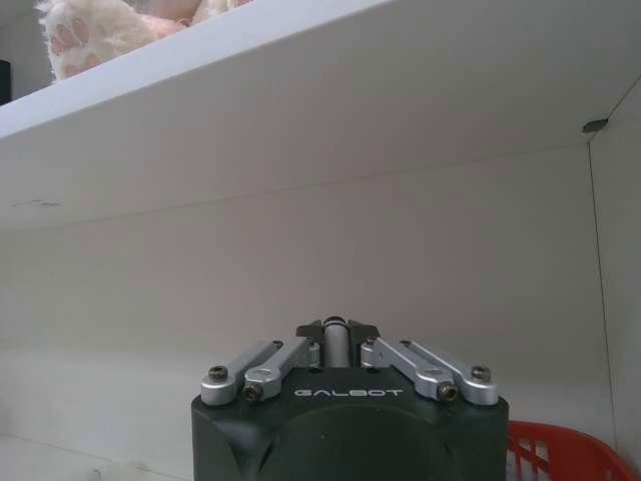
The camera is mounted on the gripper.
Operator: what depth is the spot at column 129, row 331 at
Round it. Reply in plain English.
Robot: Looking through the camera, the spot at column 129, row 331 is about 51 cm away.
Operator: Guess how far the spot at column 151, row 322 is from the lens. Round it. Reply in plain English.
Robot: Looking through the camera, the spot at column 151, row 322 is about 49 cm away.
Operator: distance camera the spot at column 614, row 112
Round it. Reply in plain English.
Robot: The range from the camera to the spot at column 614, row 112 is 22 cm.
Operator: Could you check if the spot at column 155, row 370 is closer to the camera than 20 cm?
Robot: No.
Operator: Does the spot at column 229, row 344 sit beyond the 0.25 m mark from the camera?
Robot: Yes.
